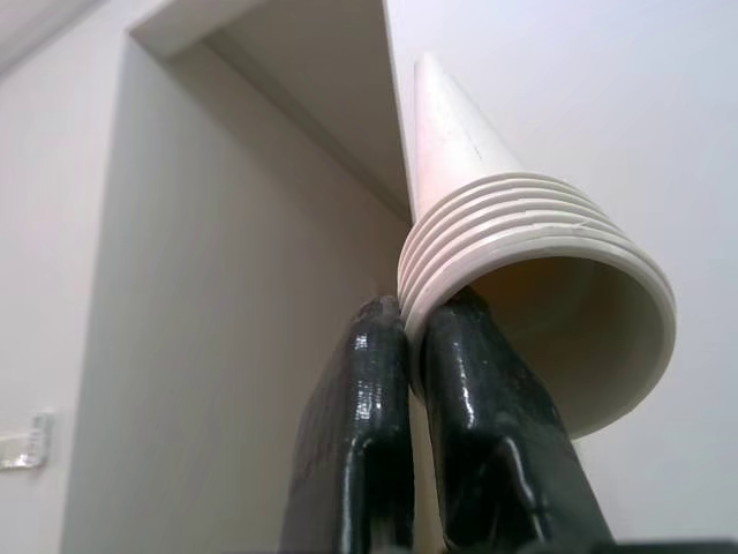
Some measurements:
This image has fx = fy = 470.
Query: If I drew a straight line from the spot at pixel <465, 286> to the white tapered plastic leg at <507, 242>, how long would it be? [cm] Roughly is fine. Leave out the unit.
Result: 1
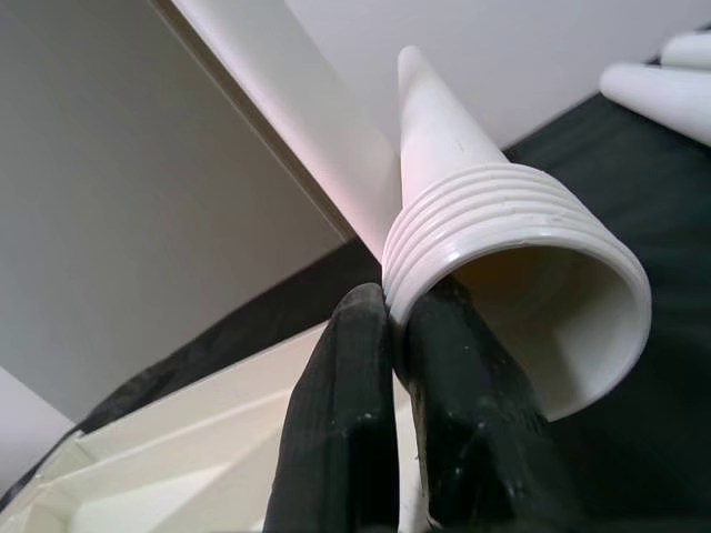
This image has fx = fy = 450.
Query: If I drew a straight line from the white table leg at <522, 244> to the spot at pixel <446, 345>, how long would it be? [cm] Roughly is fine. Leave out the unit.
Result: 2
